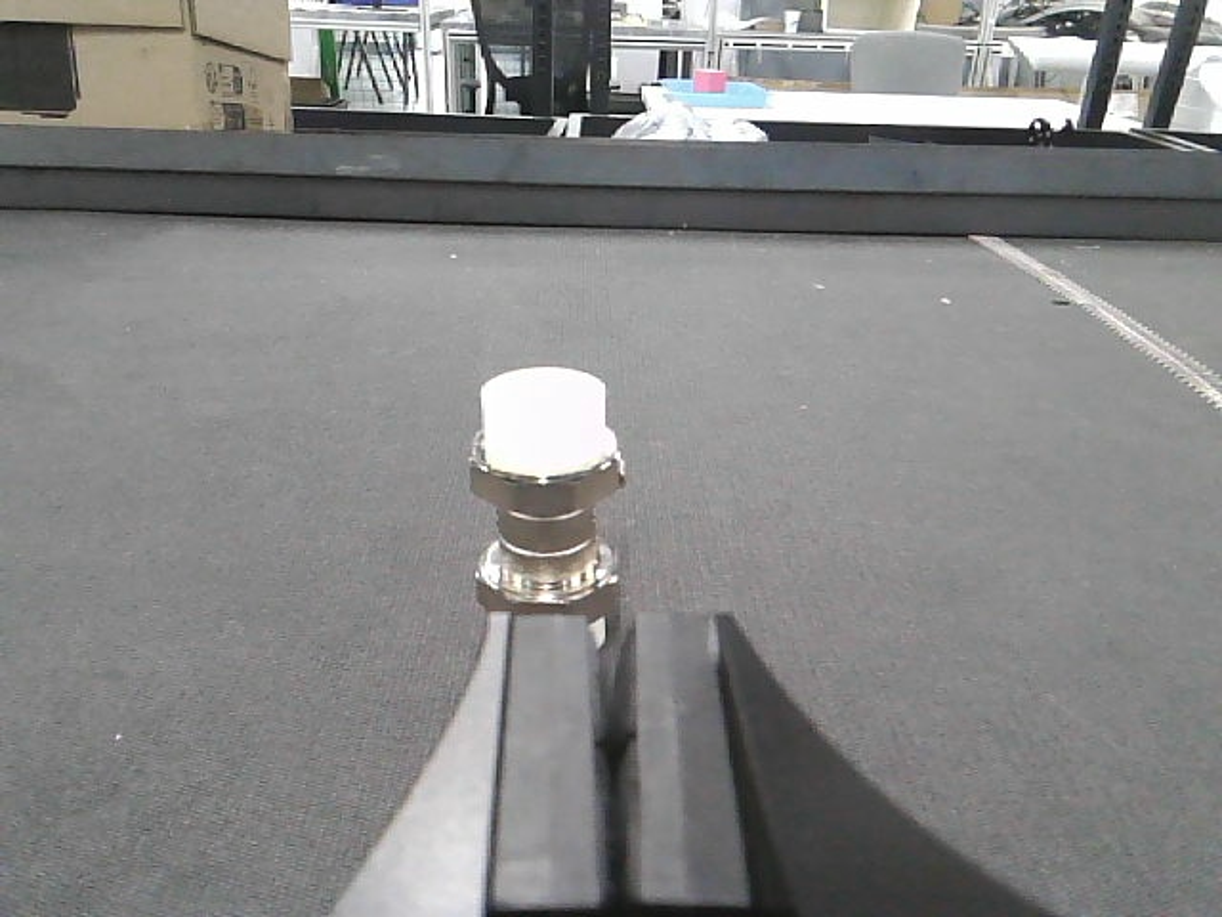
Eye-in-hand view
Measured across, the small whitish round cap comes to 37 mm.
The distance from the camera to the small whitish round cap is 281 mm.
